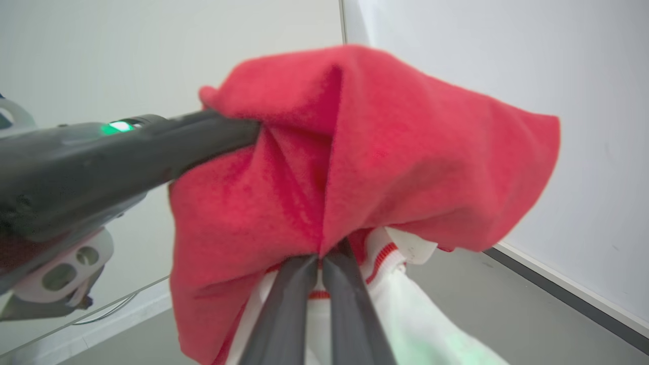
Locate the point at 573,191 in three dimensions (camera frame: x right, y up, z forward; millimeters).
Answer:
(417, 18, 396)

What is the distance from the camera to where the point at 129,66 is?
41.4 cm

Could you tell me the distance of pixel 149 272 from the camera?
598mm

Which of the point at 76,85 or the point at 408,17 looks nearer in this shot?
the point at 76,85

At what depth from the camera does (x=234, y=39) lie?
1.636ft

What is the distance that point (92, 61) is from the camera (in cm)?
40.0

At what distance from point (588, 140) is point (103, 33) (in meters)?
0.81

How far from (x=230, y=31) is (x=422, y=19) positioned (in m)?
0.40

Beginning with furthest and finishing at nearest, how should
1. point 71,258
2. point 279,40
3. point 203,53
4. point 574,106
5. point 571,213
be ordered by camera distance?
point 279,40 > point 203,53 > point 571,213 > point 574,106 > point 71,258

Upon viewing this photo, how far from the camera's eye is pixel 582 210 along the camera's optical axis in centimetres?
39.5

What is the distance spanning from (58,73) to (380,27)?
0.65 m

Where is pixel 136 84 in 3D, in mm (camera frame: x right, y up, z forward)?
(-333, 209, 427)

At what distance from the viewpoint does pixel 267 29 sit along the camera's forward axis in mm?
532

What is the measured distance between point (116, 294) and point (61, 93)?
454 millimetres

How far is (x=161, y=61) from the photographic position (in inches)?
17.17

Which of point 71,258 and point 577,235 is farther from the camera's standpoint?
point 577,235

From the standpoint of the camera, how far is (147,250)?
57.2cm

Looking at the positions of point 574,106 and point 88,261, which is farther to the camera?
point 574,106

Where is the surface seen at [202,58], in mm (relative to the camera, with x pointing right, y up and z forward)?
(-237, 279, 473)

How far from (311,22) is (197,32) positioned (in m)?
0.27

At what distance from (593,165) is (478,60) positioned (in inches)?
10.36

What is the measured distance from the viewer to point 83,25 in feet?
1.29

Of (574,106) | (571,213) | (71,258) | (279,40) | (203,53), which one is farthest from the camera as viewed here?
(279,40)
